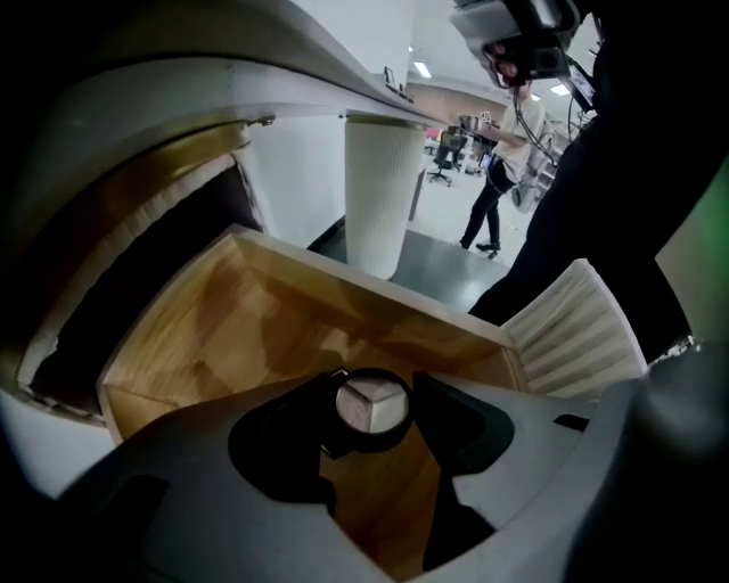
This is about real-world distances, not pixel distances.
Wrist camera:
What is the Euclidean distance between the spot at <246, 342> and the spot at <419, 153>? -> 25.0 inches.
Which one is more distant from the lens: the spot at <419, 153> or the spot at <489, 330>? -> The spot at <419, 153>.
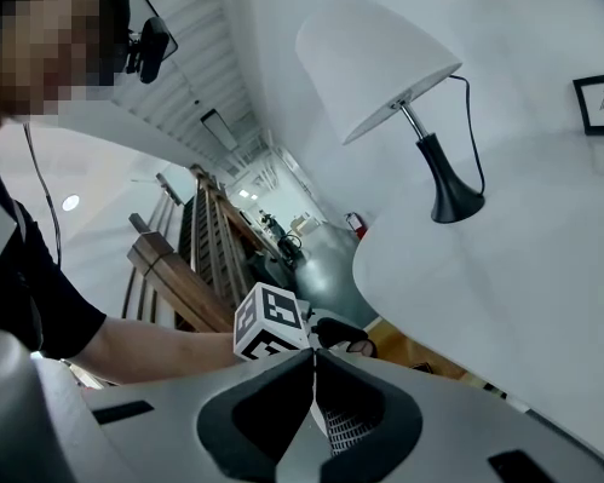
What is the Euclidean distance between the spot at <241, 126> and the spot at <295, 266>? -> 108.2 inches.
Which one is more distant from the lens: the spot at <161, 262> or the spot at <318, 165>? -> The spot at <318, 165>.
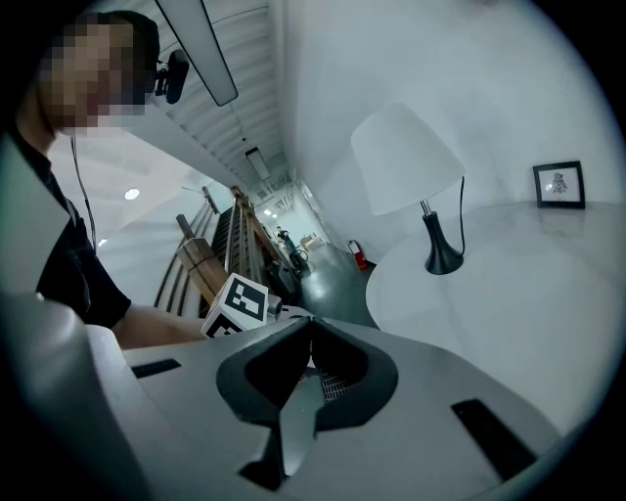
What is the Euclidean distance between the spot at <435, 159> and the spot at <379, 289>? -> 13.1 inches.
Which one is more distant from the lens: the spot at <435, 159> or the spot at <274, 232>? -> The spot at <274, 232>.
